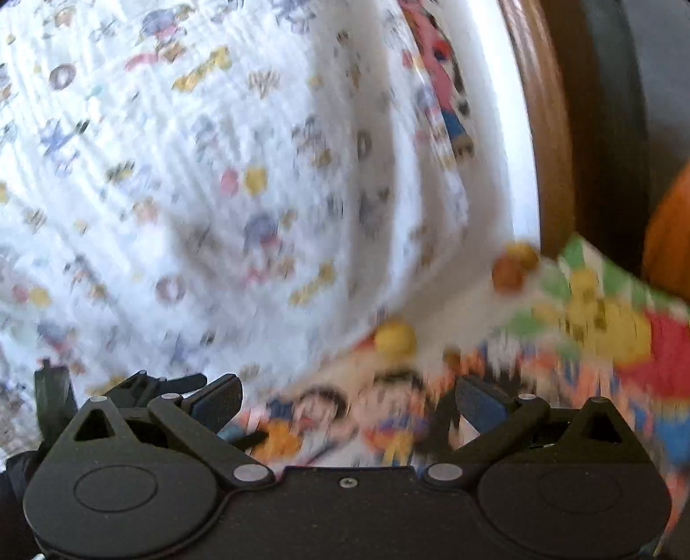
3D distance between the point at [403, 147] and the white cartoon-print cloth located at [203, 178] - 26.0 cm
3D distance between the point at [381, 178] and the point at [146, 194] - 29.4 cm
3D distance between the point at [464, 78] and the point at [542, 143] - 17.0 cm
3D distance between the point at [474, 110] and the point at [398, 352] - 42.0 cm
